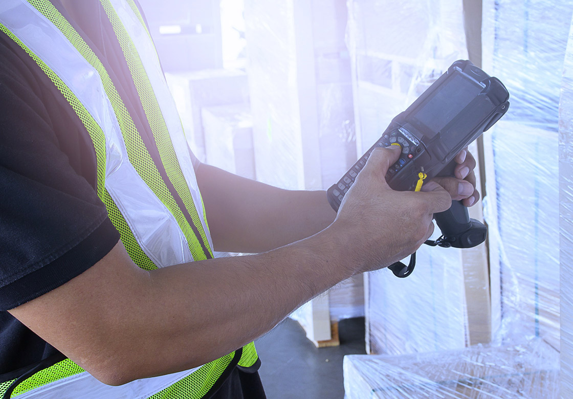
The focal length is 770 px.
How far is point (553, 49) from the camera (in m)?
0.937
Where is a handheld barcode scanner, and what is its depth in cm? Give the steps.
Location: (437, 146)
Opposite edges: (389, 268), (471, 63)
Size in pixels = sqrt((471 - 389)**2 + (268 - 63)**2) = 221 px
True size ~ 23.7 cm
Distance = focal length * true size / size in pixels = 770 * 23.7 / 221 = 82.6 cm
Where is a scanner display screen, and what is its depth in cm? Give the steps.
Location: (447, 103)
Opposite edges: (421, 124), (472, 81)
Size in pixels = sqrt((472 - 421)**2 + (124 - 81)**2) = 67 px
True size ~ 7.3 cm
Distance = focal length * true size / size in pixels = 770 * 7.3 / 67 = 83.9 cm
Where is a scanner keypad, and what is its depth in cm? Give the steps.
Location: (381, 142)
Opposite edges: (332, 192), (413, 137)
Size in pixels = sqrt((413 - 332)**2 + (192 - 137)**2) = 98 px
True size ~ 10.7 cm
Distance = focal length * true size / size in pixels = 770 * 10.7 / 98 = 84.1 cm
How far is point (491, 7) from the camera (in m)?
1.025
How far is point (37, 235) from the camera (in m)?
0.588
